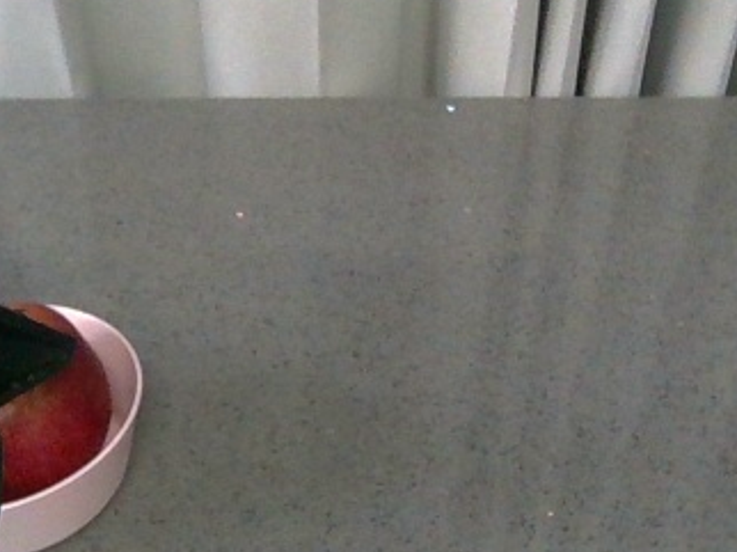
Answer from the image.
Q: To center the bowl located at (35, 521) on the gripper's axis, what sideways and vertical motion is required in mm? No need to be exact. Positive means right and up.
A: (-110, -196)
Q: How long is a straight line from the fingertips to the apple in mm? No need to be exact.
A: 276
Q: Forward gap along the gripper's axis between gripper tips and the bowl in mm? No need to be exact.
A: 167
